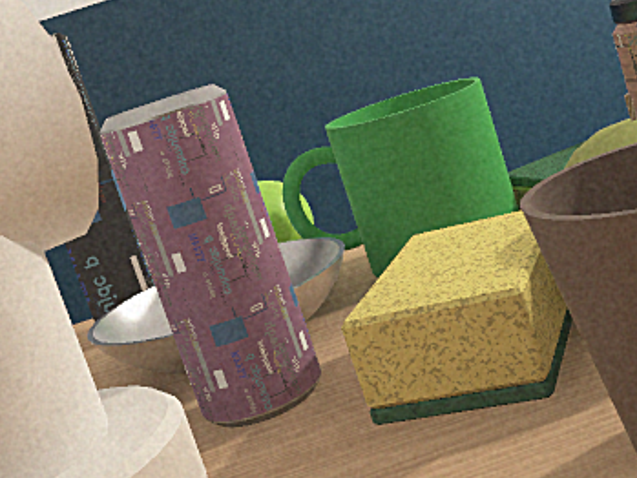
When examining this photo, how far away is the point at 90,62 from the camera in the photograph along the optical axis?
1.011 m

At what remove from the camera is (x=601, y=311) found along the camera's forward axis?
25.4 cm

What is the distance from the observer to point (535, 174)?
0.550m

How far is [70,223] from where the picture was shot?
1.108 feet

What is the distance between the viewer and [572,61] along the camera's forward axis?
1.025 m

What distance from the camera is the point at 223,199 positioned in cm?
39.0

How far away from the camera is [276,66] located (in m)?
1.017
